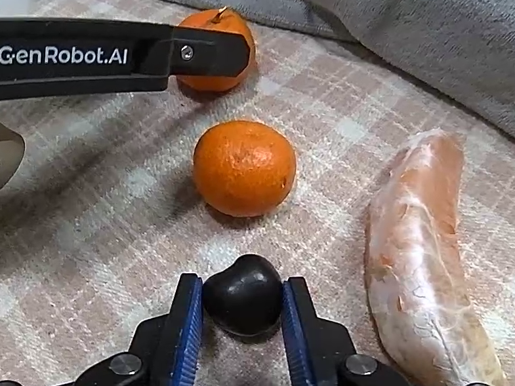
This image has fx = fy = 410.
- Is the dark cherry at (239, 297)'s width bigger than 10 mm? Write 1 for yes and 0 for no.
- 1
